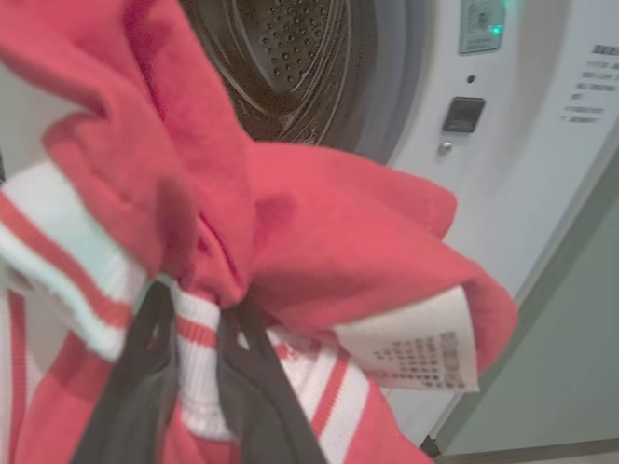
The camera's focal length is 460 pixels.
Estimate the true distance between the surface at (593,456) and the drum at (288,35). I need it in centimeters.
75.9
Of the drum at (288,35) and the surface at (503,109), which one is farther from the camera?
surface at (503,109)
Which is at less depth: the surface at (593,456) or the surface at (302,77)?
surface at (302,77)
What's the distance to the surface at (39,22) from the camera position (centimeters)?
6.4
